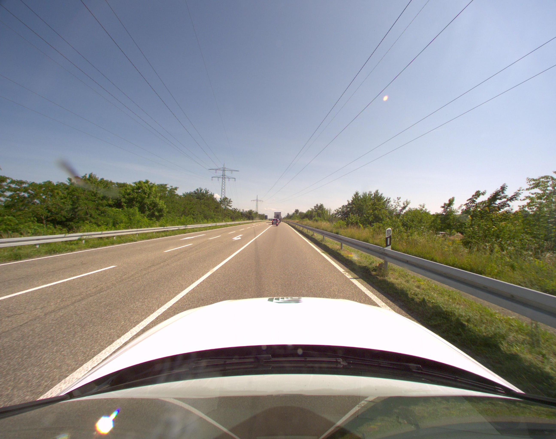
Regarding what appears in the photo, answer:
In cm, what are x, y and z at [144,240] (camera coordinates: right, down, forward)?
(-964, 154, 1460)

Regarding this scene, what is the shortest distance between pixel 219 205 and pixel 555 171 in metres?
64.4

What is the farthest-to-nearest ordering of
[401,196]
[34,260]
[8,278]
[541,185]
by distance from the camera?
1. [401,196]
2. [541,185]
3. [34,260]
4. [8,278]

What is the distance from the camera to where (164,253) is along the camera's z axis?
919 centimetres

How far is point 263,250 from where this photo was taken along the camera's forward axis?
9953 millimetres

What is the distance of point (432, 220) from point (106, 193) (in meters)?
32.9

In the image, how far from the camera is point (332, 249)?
9.61 metres

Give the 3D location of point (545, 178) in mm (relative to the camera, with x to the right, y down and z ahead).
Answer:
(14477, -2131, 11411)

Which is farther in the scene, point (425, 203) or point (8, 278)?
point (425, 203)

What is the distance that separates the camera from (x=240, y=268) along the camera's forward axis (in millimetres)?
6369

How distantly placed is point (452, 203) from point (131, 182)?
37305 mm

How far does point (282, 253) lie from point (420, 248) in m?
6.23

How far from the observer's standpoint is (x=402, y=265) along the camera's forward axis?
4505 mm

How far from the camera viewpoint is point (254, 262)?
721cm

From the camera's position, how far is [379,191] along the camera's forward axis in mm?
43445

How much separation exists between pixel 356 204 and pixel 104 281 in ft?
135

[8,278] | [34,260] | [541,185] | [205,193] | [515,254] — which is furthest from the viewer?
[205,193]

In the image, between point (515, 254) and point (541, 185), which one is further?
point (541, 185)

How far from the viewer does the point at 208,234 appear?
20.0 metres

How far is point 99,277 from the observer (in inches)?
218

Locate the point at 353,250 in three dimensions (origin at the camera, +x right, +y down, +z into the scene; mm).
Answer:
(3308, 1497, 9657)

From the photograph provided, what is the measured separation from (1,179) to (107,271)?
2488 centimetres

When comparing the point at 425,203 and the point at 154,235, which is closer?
the point at 154,235
